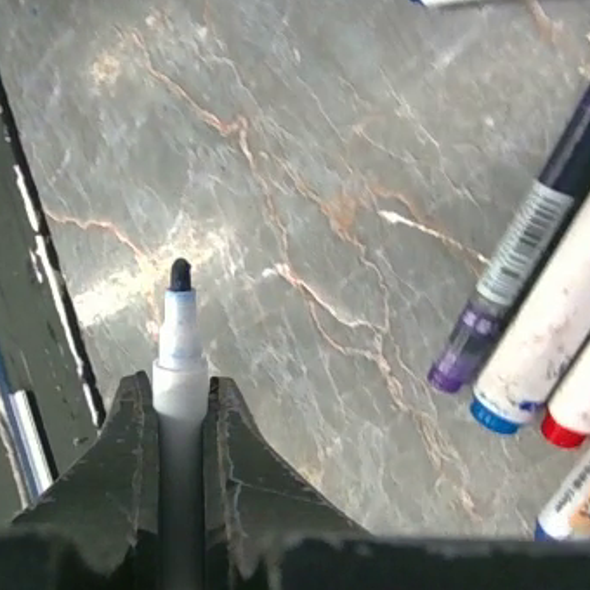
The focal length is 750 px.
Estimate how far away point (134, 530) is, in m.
0.08
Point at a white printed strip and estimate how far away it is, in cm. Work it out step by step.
Pixel: (544, 210)
Edge pixels: (491, 302), (555, 191)
Apparent size = √((555 − 491)² + (302 − 191)²) = 128 px
True size ≈ 3.0 cm
Depth = focal length × true size ÷ apparent size = 750 × 3.0 ÷ 128 = 17.6 cm
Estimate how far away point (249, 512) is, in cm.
8.1
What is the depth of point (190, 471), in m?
0.10
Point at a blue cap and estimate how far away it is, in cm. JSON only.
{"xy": [488, 419], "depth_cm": 18.2}
